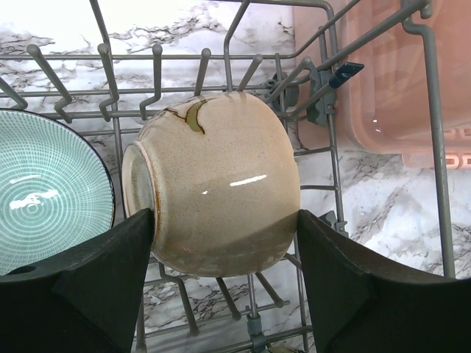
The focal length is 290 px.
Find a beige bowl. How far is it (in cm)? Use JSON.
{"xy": [210, 163], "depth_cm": 12.9}
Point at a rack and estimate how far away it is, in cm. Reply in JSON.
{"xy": [280, 95], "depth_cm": 24.1}
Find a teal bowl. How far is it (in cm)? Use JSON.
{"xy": [57, 191], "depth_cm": 18.8}
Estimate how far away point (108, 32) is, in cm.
24.5
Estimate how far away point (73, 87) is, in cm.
23.7
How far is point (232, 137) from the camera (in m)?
0.133
